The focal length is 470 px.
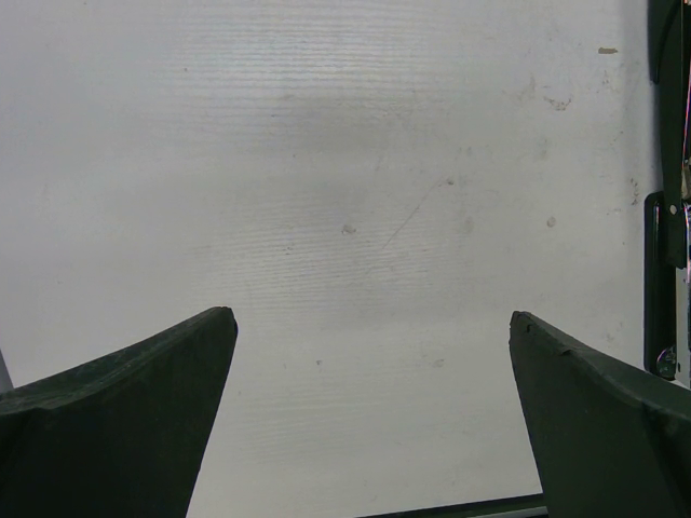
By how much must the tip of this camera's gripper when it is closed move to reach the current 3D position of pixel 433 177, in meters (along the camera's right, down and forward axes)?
(0.048, -0.071, 0.145)

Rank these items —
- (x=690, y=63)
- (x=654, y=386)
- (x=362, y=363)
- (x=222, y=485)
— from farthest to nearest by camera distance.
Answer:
(x=222, y=485)
(x=362, y=363)
(x=690, y=63)
(x=654, y=386)

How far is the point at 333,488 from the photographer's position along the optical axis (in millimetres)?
369

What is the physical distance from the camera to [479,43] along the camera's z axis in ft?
0.886

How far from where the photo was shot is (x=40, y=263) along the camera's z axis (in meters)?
0.303

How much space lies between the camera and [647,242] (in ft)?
1.019

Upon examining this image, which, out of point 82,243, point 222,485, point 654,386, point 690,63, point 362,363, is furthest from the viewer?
point 222,485

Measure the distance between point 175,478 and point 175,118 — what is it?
221 mm

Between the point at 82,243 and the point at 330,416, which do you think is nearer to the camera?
the point at 82,243

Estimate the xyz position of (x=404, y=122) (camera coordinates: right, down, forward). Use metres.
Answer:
(0.036, -0.083, 0.283)

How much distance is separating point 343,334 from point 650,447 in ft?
0.876

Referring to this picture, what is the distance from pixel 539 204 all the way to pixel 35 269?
1.060 feet

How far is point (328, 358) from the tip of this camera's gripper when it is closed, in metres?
0.191

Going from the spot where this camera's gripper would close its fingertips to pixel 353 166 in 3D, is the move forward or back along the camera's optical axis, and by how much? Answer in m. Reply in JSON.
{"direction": "forward", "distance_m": 0.141}

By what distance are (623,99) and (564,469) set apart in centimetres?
26.9

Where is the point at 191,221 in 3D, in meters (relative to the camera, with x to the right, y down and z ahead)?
(-0.094, -0.023, 0.298)

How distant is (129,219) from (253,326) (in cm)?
10.2

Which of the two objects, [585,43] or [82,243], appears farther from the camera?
[82,243]

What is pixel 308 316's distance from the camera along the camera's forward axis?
1.054 ft

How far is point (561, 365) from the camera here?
99 millimetres

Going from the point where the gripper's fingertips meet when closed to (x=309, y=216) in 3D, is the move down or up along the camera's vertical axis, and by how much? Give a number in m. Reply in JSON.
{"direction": "up", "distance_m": 0.046}

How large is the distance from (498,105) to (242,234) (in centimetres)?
17.9

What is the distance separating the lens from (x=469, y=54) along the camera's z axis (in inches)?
10.69

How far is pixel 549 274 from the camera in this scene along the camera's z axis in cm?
31.8

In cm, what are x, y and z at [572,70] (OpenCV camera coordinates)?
(14.0, -11.6, 27.6)

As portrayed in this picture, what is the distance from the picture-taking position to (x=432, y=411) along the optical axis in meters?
0.350
